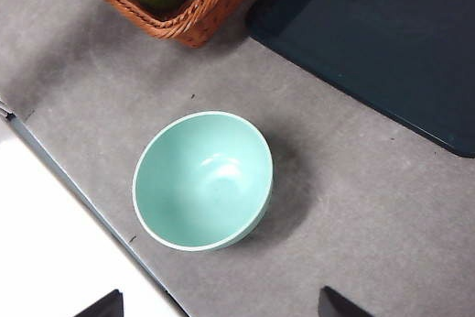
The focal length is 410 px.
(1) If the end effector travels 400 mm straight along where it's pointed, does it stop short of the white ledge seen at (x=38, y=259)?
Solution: No
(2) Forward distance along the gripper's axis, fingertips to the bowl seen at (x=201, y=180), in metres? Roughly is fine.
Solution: Ignoring sideways offset, the bowl seen at (x=201, y=180) is ahead of the fingertips along the gripper's pointing direction by 0.26 m.
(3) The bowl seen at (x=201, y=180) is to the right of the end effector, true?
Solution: No
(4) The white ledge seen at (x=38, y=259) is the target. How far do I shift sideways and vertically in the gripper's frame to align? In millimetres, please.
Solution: In gripper coordinates, pointing the fingers straight at the white ledge seen at (x=38, y=259) calls for a shift of 186 mm to the left and 136 mm down.
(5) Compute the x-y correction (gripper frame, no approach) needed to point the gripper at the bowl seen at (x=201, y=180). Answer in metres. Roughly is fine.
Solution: Aligning the claw with the bowl seen at (x=201, y=180) in the gripper's frame takes 0.02 m to the left and 0.05 m down.
